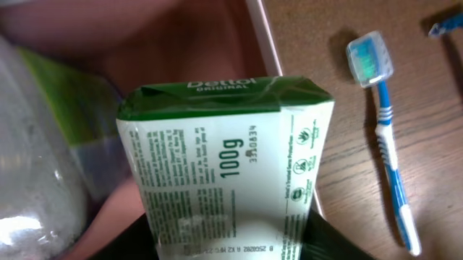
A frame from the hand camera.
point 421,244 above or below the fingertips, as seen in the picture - below
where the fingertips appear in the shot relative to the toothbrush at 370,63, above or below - below
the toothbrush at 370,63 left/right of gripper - right
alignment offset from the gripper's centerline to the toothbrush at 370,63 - right 0.107 m; up 0.039 m
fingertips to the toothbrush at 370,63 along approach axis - 0.114 m
